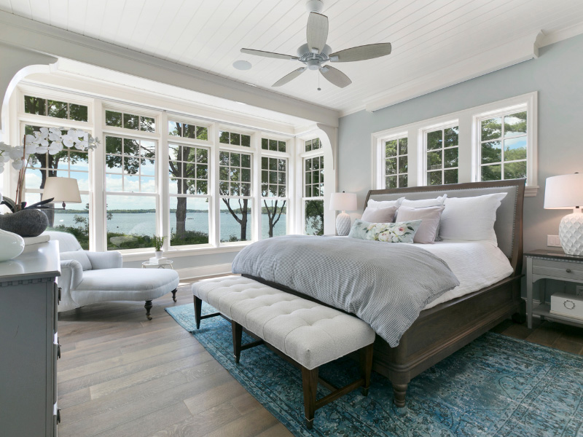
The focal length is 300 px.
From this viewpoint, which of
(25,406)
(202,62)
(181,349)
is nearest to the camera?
(25,406)

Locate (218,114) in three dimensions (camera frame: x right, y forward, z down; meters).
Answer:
(-1.24, 5.09, -1.76)

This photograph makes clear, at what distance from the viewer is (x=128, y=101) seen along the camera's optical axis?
4.22m

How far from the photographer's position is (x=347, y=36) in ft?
10.1

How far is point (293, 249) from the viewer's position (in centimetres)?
250

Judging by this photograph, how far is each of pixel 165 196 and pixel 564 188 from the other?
15.8 ft

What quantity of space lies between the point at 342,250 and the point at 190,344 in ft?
4.90

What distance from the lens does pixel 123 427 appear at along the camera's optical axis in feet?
5.00

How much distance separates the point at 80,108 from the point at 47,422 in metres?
4.37

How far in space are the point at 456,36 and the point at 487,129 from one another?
120 centimetres

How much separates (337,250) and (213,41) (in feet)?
8.59

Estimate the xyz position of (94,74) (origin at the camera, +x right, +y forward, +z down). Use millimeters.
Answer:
(-2255, 3432, -1646)

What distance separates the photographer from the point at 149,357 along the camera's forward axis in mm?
2260

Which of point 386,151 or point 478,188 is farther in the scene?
point 386,151

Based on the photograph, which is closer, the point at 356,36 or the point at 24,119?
the point at 356,36

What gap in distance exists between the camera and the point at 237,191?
567 cm

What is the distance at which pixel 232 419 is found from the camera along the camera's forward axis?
1.59m

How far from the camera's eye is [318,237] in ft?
10.3

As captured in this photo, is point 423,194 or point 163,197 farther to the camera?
point 163,197

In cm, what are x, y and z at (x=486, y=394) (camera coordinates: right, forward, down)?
(117, 180, 106)

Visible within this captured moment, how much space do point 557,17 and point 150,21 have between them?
382 cm

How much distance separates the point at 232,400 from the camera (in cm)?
175

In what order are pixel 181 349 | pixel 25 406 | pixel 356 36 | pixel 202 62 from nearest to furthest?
pixel 25 406, pixel 181 349, pixel 356 36, pixel 202 62
